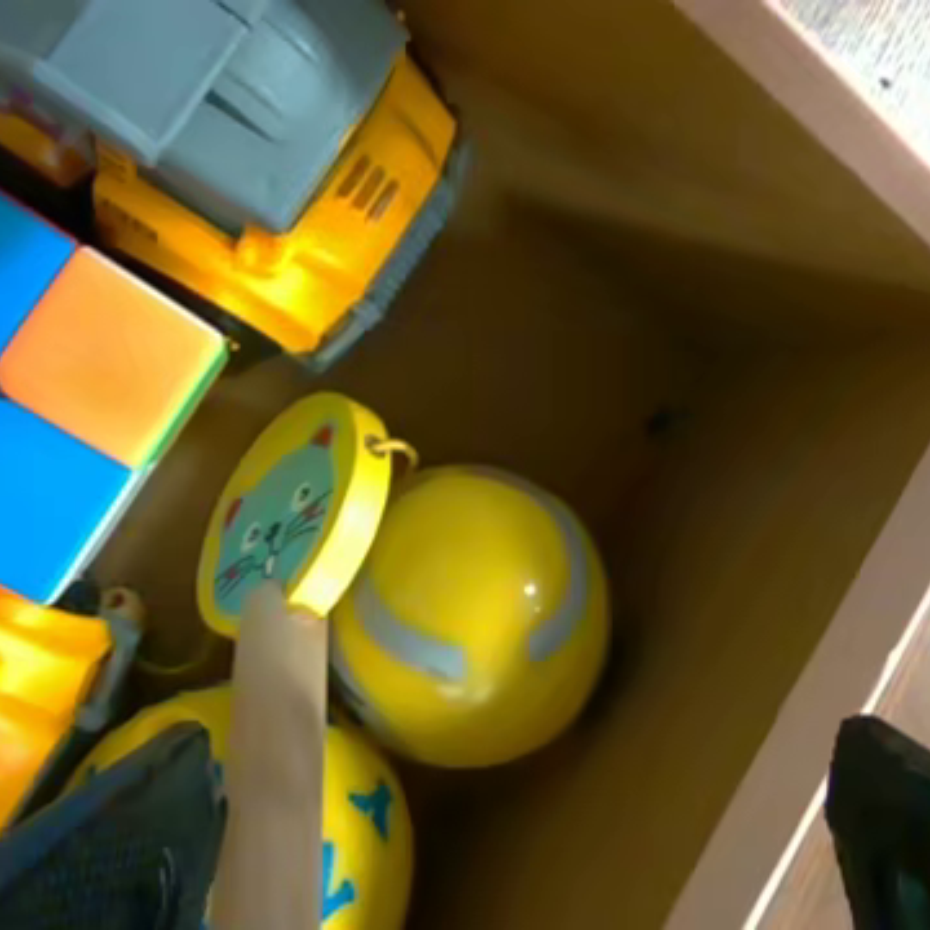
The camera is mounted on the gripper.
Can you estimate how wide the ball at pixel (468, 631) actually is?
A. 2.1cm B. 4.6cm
B

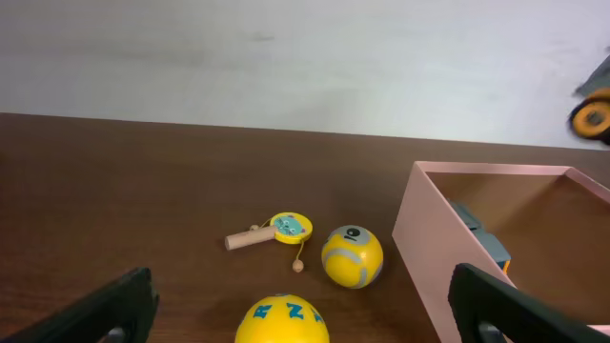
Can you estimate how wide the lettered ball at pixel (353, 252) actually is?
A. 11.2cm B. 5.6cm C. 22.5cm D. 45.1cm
B

